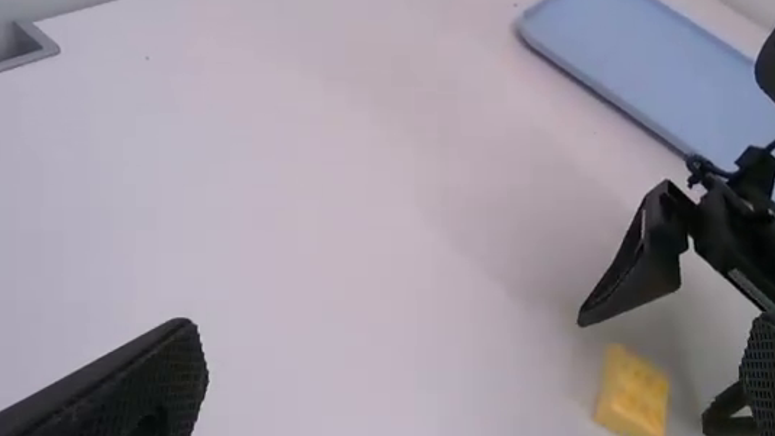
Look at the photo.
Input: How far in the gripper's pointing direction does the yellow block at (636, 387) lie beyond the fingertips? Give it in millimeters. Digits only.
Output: 144
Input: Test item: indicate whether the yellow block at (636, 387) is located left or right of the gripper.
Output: right
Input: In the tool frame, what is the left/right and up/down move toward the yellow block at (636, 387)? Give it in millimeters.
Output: 87 to the right / 179 down
